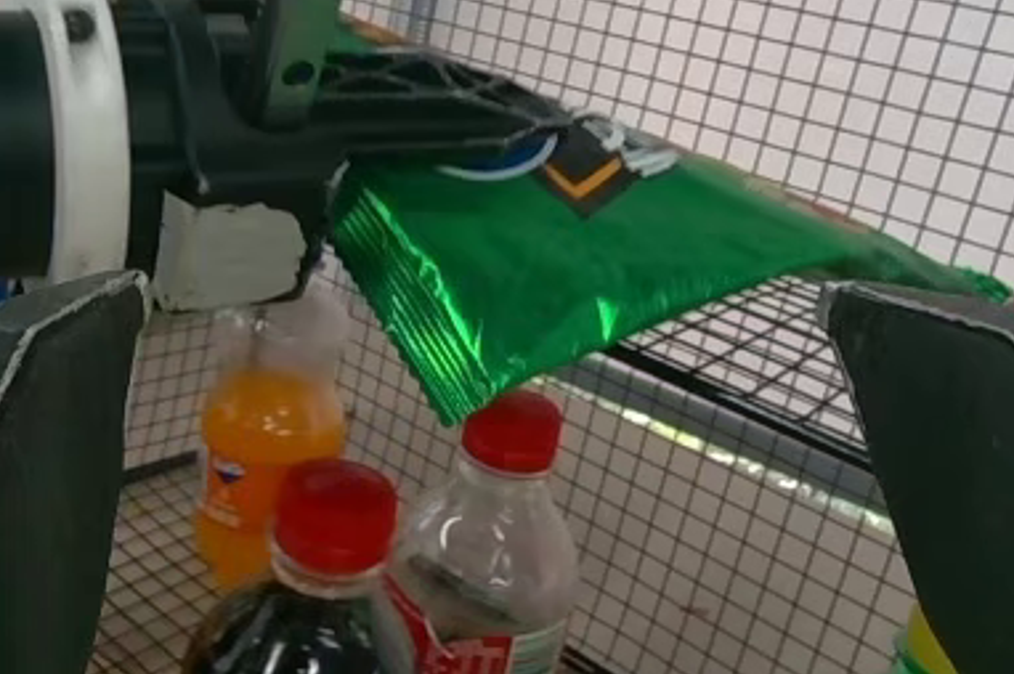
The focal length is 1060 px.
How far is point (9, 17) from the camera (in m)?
0.175
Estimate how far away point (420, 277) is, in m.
0.185
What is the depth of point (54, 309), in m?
0.085
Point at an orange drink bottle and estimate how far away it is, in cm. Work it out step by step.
Location: (266, 444)
Edge pixels: (199, 430), (347, 441)
Size in the image = √((347 - 199)² + (441 - 430)²) = 148 px
Real size ≈ 5.6 cm
Distance = focal length × real size / size in the image = 1060 × 5.6 / 148 = 40.1 cm
